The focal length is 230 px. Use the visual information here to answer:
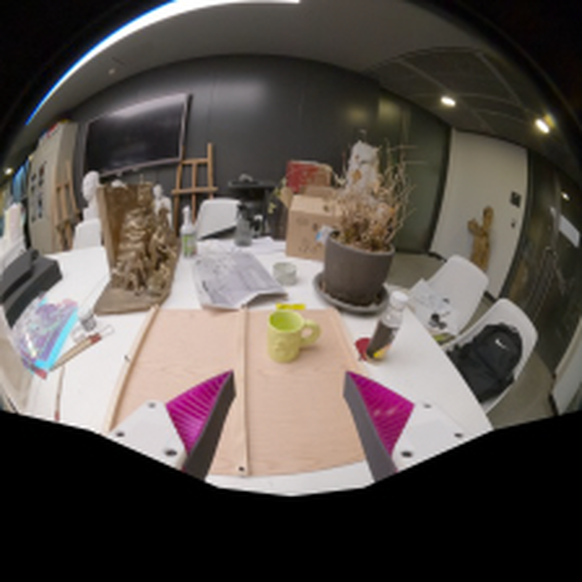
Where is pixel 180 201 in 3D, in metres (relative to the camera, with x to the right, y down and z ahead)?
(-1.295, -1.023, 2.256)

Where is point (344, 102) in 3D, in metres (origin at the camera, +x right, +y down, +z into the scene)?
(0.641, -2.316, 2.012)

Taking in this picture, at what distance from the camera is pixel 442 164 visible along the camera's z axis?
2.831 m

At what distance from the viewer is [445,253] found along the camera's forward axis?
3.438m

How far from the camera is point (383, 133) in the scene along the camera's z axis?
7.975 ft

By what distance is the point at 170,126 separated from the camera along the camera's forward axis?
1.664 metres

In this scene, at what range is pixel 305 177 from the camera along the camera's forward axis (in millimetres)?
1866

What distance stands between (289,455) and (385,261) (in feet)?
1.835

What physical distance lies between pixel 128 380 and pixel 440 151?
4520 millimetres

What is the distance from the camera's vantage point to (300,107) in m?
1.976

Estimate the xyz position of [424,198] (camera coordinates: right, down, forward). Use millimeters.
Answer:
(2238, -1540, 3134)

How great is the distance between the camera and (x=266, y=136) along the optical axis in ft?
6.877

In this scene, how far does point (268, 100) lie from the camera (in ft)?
6.074

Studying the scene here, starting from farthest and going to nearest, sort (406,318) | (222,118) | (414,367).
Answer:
(222,118) → (406,318) → (414,367)

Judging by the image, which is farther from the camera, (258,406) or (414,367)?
(414,367)

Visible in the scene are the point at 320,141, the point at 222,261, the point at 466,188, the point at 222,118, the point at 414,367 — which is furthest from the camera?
the point at 466,188

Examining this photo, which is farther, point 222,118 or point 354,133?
point 354,133

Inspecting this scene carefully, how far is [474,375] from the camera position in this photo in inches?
27.74

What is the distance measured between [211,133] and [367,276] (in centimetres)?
237.9

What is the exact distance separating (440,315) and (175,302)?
4.223ft

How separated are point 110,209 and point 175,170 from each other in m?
1.987

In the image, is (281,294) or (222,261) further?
(222,261)

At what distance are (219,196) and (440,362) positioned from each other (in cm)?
253.6
